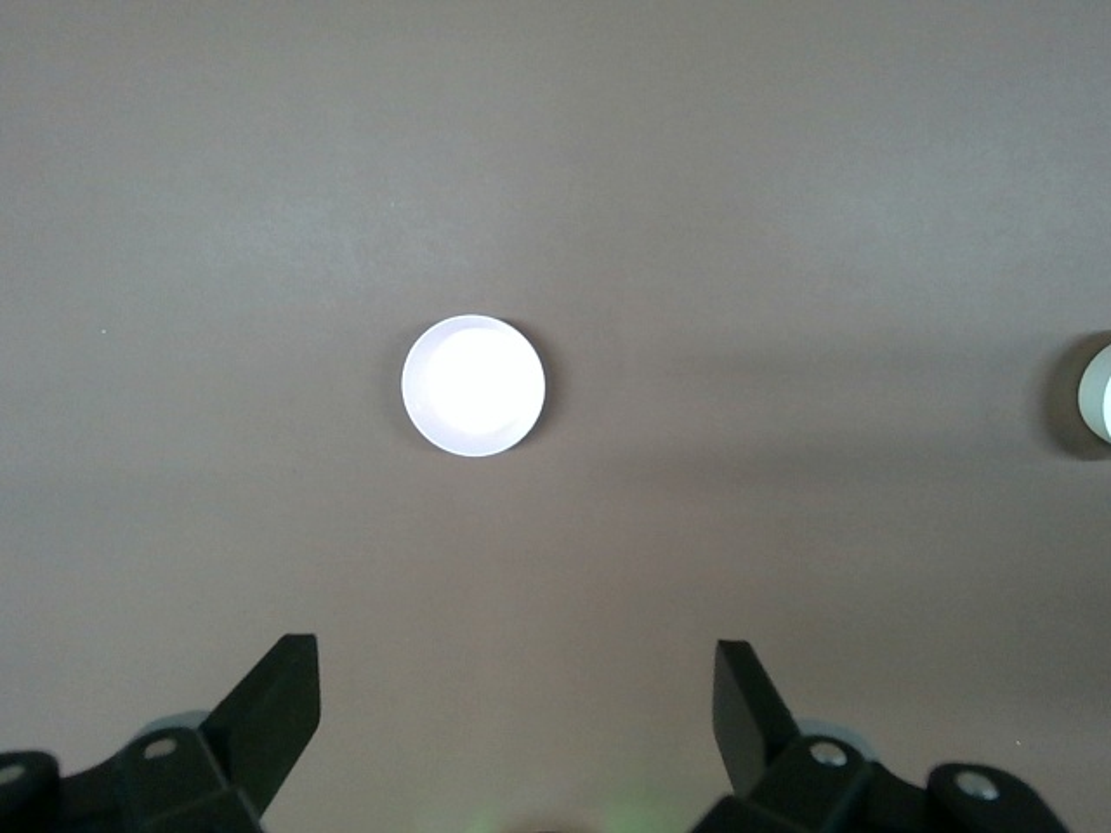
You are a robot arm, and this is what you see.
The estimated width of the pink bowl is 12.6 cm.
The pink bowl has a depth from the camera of 60.0 cm.
